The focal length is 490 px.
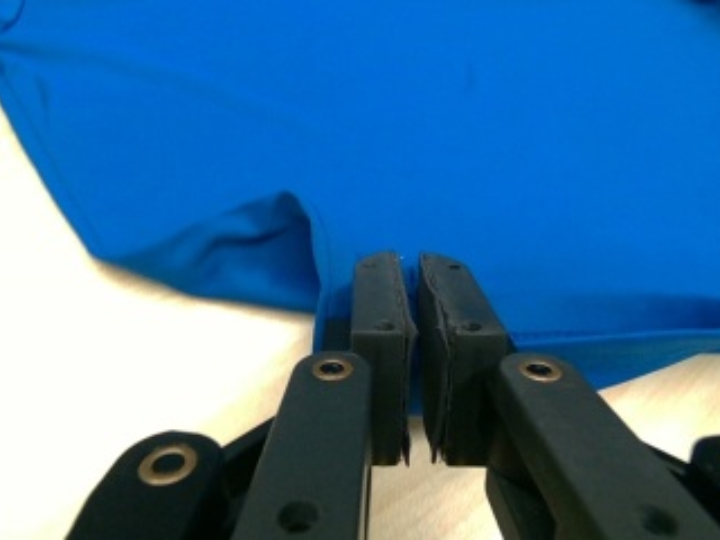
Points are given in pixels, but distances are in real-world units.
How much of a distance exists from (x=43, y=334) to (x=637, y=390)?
0.154 meters

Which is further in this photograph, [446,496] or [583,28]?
[583,28]

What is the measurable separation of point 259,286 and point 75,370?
50 mm

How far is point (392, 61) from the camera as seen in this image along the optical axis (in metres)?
0.206

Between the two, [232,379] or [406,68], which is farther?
[406,68]

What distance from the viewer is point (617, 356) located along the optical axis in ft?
0.395

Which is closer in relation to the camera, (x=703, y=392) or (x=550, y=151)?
(x=703, y=392)

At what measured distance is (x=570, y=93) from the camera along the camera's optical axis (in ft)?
0.679

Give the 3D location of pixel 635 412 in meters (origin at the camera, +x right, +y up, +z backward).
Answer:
(0.068, -0.035, -0.119)

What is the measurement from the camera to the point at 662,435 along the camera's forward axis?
0.125 meters

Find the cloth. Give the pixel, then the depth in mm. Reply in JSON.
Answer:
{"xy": [451, 136], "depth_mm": 186}

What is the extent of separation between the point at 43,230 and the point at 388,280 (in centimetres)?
11.0

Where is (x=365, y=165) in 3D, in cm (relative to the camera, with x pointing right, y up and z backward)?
(0.2, 3.7, -17.4)

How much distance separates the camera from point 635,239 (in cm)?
16.8

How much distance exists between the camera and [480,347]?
78mm

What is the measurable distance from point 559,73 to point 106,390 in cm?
21.1

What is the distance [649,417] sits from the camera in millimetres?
124

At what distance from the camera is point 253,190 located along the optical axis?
0.162 meters
